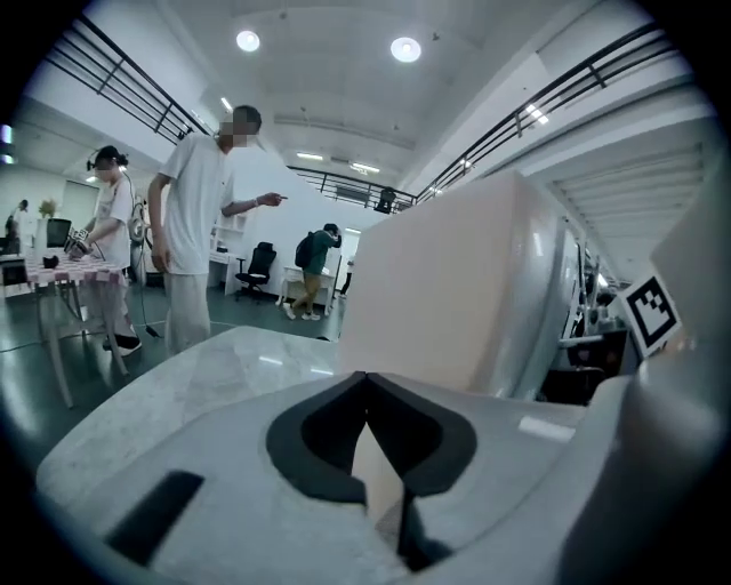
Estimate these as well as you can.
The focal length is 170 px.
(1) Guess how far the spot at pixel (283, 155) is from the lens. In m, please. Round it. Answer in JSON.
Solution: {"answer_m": 6.5}
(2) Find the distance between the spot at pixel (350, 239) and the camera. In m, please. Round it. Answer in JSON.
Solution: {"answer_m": 5.9}
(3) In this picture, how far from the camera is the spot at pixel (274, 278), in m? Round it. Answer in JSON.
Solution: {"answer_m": 3.3}
